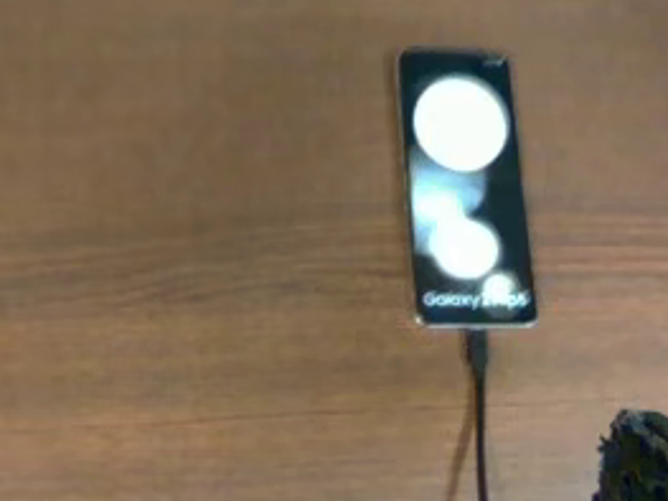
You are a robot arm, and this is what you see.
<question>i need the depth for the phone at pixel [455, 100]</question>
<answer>49.6 cm from the camera.</answer>
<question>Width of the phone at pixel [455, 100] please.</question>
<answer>Around 7.0 cm, I'd say.</answer>
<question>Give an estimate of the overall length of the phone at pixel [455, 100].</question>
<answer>Best guess, 16.7 cm.</answer>
